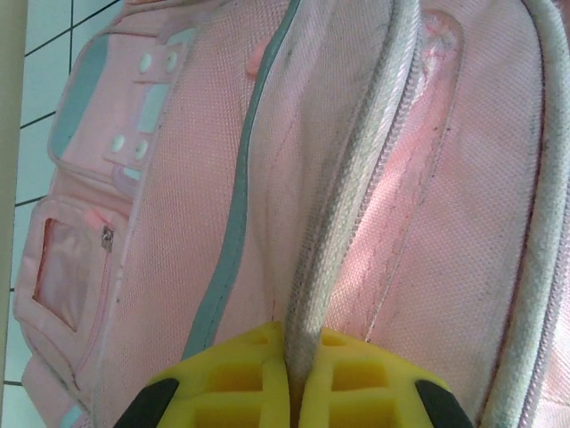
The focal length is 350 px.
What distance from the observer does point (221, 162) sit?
0.553ft

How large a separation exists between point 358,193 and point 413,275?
0.047 metres

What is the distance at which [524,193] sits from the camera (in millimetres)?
108

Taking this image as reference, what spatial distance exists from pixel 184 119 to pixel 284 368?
0.491 feet

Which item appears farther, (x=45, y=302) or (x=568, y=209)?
(x=45, y=302)

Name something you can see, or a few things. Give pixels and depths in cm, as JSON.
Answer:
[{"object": "bag", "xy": [178, 179], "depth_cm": 18.0}]

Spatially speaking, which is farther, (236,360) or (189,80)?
(189,80)

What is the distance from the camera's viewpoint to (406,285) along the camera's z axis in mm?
119

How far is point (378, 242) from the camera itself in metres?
0.121

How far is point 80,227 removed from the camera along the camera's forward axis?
25.1cm

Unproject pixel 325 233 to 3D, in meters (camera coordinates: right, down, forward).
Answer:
(0.010, 0.004, 0.086)

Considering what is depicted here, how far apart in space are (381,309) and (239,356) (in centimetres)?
6.1

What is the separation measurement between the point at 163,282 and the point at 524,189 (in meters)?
0.160

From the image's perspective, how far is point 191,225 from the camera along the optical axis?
0.173 m

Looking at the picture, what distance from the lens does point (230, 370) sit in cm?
7.2

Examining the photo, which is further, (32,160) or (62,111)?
(32,160)

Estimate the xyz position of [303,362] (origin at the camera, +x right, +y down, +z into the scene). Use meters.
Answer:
(0.004, 0.030, 0.071)

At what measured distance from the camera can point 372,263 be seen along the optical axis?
0.119 metres
